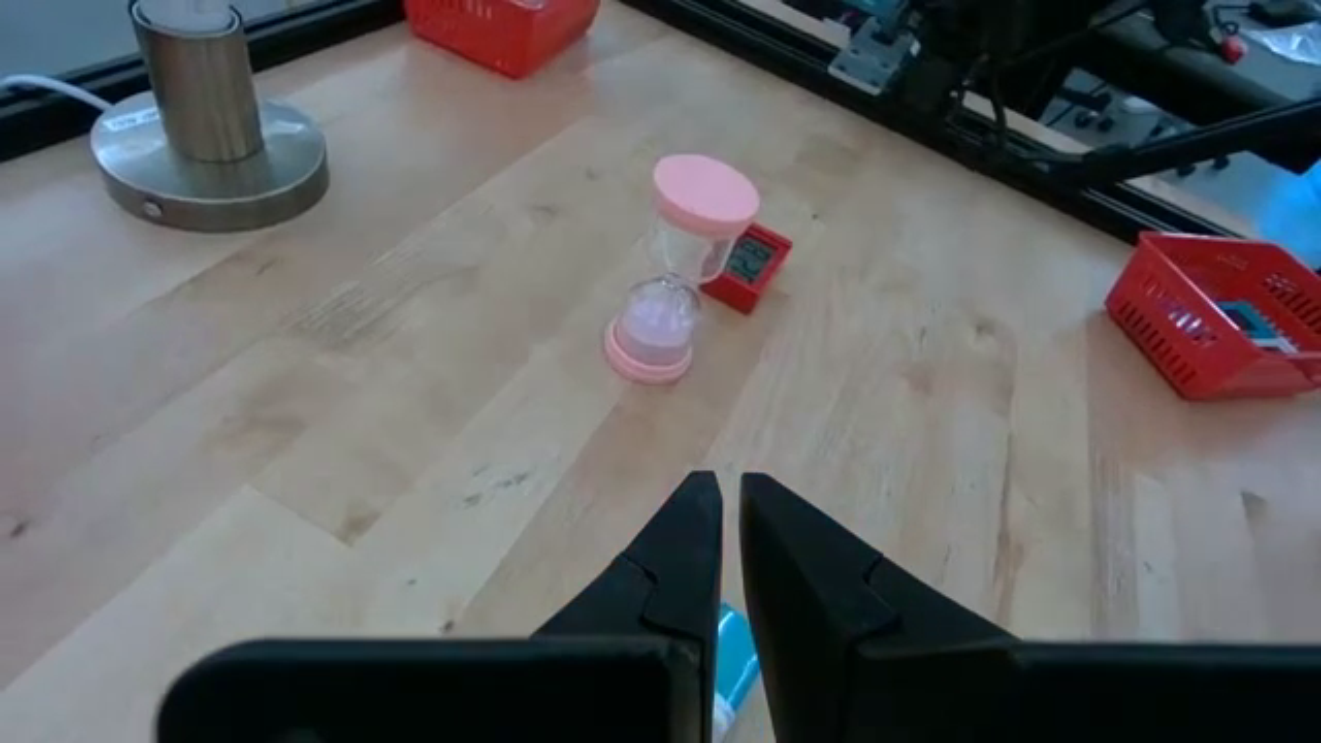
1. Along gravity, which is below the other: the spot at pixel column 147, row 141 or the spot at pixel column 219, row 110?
The spot at pixel column 147, row 141.
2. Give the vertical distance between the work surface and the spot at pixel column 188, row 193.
About 17 millimetres.
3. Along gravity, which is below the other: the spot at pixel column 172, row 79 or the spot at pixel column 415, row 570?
The spot at pixel column 415, row 570.
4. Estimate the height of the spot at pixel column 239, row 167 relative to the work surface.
About 18 millimetres.
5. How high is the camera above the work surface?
About 237 millimetres.
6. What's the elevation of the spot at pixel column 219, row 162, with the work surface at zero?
About 19 millimetres.
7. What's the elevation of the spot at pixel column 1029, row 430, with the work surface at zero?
About 0 millimetres.
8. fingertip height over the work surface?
About 148 millimetres.
